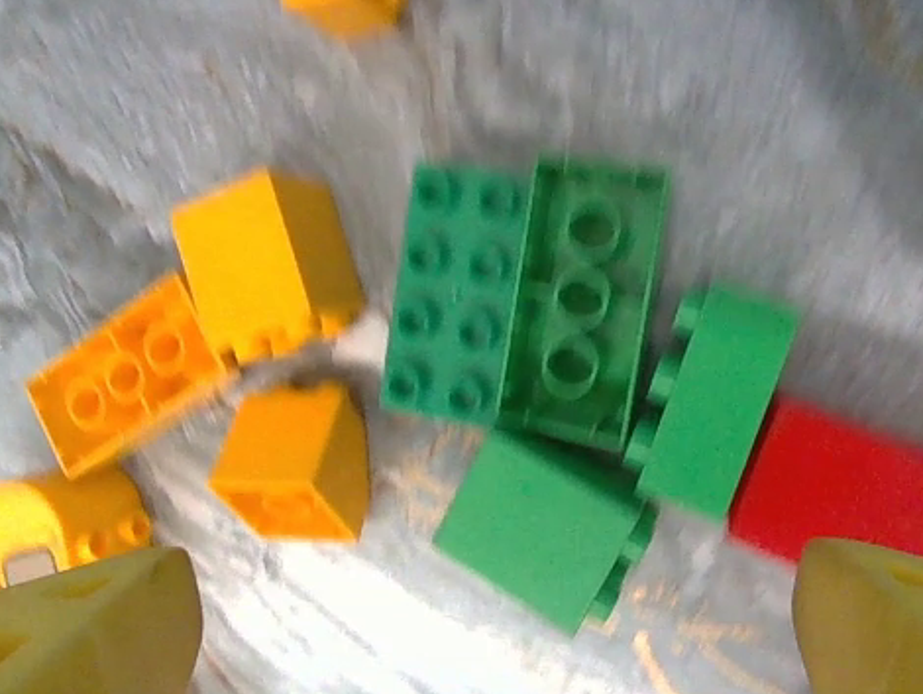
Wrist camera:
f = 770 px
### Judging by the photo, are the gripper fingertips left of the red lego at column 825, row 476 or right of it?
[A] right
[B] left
[B] left

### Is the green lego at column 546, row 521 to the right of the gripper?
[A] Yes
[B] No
[A] Yes

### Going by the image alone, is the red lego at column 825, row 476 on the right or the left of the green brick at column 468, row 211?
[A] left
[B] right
[B] right

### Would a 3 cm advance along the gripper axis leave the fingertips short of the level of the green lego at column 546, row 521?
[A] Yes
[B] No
[A] Yes

